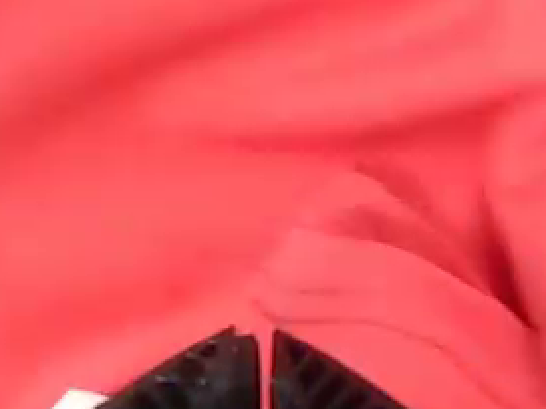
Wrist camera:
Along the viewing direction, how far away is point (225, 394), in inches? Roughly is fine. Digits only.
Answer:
5
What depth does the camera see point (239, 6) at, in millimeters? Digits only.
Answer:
177
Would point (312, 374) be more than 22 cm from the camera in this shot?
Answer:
Nope
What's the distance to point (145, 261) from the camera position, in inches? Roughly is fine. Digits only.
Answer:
8
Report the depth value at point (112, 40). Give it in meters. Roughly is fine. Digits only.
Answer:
0.18
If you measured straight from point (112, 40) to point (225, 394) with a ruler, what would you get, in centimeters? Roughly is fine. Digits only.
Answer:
9
